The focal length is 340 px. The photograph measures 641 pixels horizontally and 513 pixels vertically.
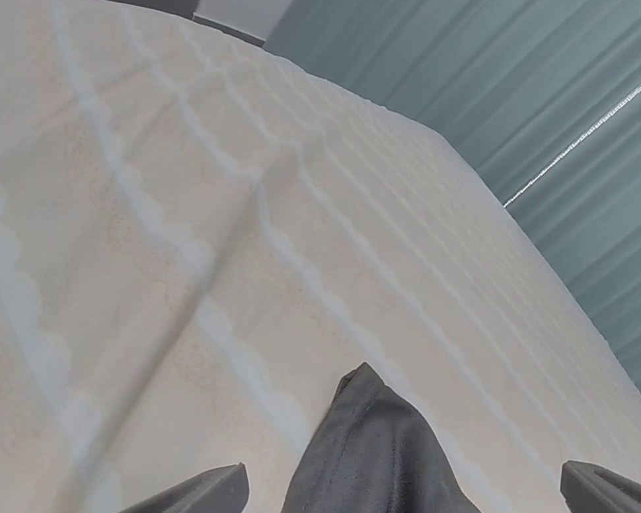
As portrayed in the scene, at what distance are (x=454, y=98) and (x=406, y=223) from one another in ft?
4.33

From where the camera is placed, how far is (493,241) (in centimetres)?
58.1

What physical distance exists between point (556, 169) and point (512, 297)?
104.6 centimetres

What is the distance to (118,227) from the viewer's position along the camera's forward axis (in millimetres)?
163

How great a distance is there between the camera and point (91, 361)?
0.376 feet

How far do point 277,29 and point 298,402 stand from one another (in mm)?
2342

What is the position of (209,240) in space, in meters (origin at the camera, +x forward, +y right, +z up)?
(0.186, -0.059, 0.009)

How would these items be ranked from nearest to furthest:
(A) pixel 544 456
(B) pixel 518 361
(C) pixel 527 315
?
(A) pixel 544 456 → (B) pixel 518 361 → (C) pixel 527 315

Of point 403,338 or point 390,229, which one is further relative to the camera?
point 390,229

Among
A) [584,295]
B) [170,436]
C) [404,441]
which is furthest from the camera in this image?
[584,295]

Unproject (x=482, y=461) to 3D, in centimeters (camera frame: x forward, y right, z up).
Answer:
(18.5, 10.4, -13.7)

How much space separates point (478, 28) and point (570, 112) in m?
0.56

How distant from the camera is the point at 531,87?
117.3 centimetres

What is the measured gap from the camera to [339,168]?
363mm

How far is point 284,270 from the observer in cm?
21.0

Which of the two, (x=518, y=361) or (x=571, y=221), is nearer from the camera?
(x=518, y=361)

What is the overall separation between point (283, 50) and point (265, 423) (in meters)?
2.28

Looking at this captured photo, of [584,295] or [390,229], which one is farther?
[584,295]

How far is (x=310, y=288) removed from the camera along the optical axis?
0.21 metres

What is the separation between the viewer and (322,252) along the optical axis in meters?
0.24

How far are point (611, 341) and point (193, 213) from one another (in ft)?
5.21

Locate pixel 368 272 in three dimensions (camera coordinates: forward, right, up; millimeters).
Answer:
(261, 36, -12)

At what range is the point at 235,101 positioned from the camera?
326mm
